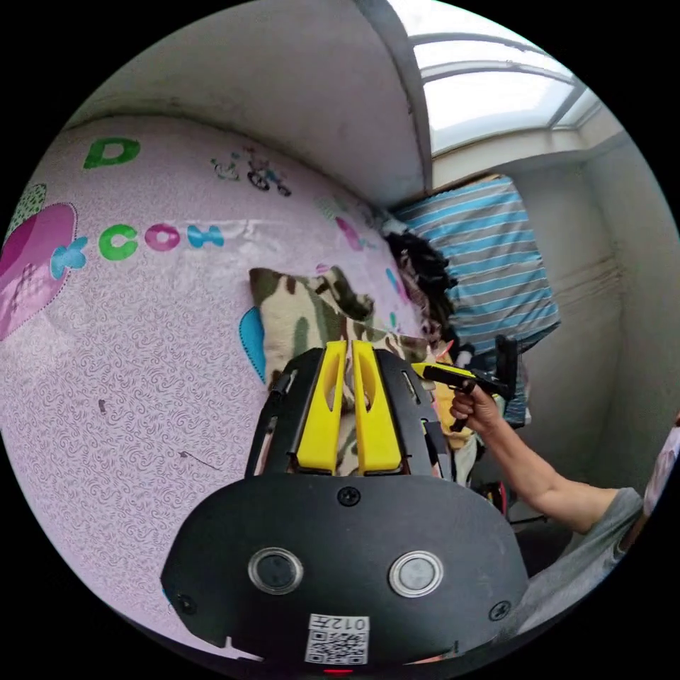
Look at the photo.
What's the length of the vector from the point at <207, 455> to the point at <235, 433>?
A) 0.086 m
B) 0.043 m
B
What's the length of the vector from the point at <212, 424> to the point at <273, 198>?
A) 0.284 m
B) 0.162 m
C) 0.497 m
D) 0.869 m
C
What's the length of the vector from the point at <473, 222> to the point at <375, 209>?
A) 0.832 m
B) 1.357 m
A
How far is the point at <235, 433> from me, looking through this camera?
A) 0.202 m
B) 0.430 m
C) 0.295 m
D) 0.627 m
A
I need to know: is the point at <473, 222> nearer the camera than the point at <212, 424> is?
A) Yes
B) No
B
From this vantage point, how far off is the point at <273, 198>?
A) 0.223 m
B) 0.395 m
B
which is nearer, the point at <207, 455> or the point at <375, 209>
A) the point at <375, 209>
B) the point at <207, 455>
B
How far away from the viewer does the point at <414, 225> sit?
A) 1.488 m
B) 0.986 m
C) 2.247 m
A
